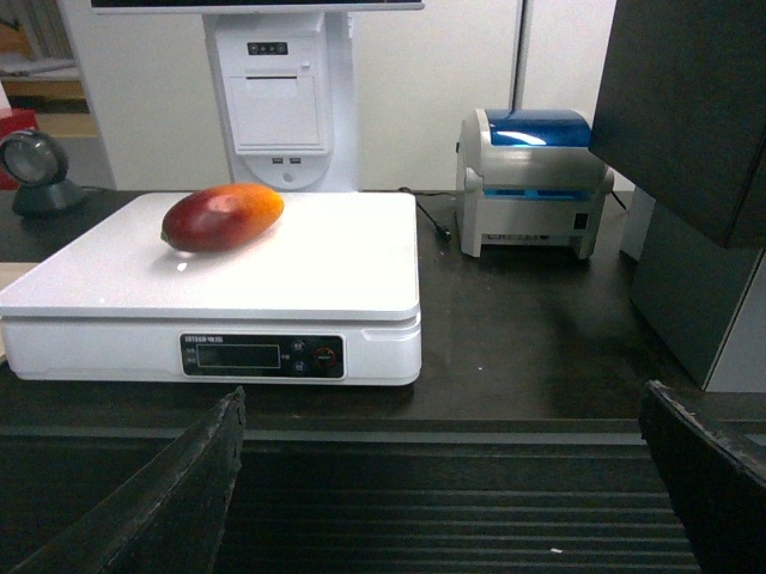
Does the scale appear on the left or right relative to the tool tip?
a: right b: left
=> b
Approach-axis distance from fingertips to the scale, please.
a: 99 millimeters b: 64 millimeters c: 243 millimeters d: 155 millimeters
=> c
